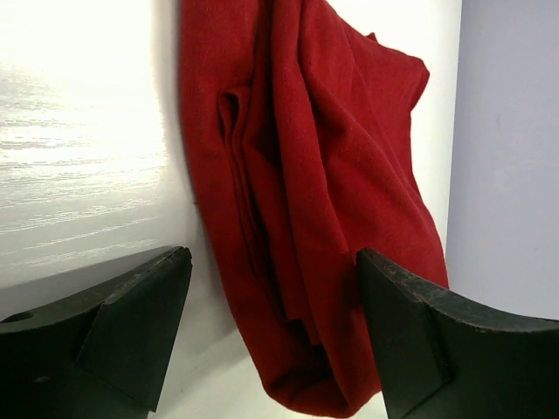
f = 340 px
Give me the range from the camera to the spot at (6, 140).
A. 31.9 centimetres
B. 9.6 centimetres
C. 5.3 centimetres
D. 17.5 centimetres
B
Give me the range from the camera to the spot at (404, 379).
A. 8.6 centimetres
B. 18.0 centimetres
A
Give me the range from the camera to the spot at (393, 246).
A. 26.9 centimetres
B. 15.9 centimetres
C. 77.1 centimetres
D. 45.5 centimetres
B
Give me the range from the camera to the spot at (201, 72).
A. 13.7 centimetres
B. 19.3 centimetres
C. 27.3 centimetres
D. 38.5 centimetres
A
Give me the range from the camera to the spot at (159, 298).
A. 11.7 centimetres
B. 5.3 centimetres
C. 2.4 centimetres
A
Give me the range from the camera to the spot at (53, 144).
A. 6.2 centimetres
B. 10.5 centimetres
B
